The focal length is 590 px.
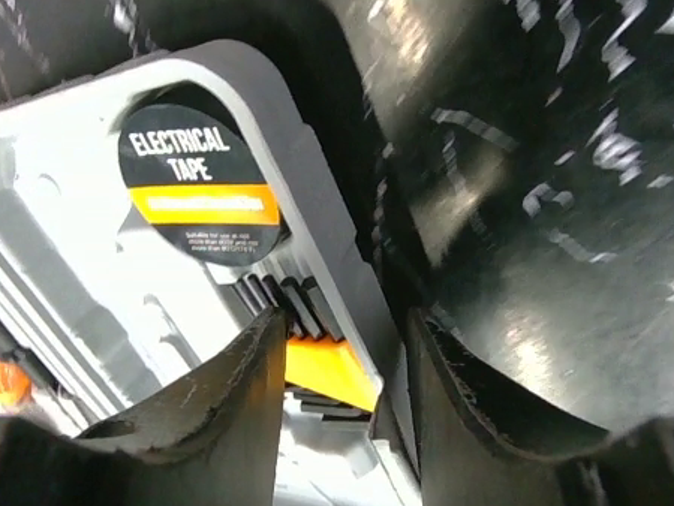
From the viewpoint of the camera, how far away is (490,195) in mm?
124

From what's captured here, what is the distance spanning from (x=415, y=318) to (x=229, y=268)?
0.163 feet

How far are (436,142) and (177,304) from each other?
101mm

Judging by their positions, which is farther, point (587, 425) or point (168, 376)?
point (168, 376)

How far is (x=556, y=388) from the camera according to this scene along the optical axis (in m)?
0.15

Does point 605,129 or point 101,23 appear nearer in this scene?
point 605,129

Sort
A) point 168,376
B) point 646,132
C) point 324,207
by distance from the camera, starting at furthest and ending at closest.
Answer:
point 168,376
point 324,207
point 646,132

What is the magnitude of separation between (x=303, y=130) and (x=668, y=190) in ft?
0.24

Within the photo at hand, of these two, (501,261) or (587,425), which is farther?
(501,261)

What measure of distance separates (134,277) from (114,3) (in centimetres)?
8.4

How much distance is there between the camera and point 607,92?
101 millimetres

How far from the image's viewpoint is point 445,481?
0.292ft

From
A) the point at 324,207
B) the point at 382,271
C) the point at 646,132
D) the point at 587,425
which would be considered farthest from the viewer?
the point at 382,271

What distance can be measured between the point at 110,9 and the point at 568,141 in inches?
4.14

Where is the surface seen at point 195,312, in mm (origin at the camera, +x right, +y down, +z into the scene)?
(-43, 18, 180)

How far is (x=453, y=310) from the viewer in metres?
0.15

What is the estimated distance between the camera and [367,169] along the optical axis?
13.3 centimetres

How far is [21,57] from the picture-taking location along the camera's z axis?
0.514ft

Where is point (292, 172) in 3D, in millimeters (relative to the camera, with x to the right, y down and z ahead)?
(-9, -16, 118)

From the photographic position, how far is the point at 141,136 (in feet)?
0.43

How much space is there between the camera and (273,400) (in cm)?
12.2

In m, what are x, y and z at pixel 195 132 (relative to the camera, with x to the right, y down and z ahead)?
(-0.029, -0.025, 0.122)

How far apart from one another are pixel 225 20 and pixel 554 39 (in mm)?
67
